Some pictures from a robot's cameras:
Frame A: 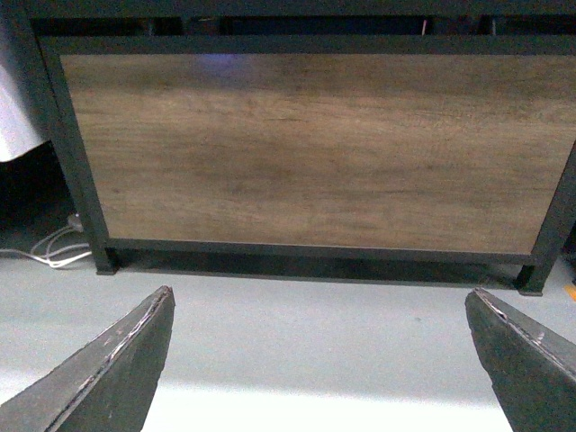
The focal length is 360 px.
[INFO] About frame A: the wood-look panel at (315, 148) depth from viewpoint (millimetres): 682
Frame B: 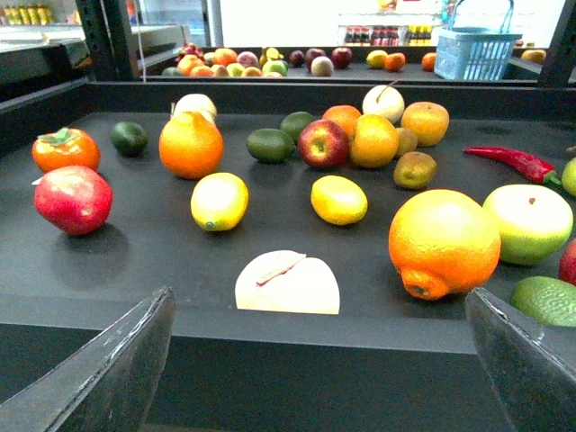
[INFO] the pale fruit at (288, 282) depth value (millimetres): 296
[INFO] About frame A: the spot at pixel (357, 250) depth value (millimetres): 790
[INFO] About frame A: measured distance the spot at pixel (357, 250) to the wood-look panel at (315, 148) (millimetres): 249
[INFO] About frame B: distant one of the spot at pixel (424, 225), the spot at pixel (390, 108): spot at pixel (390, 108)
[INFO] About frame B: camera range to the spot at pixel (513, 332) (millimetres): 80
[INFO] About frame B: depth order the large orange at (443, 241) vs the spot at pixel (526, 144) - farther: spot at pixel (526, 144)
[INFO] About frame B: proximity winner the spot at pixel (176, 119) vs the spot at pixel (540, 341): spot at pixel (540, 341)
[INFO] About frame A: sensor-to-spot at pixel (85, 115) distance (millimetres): 680
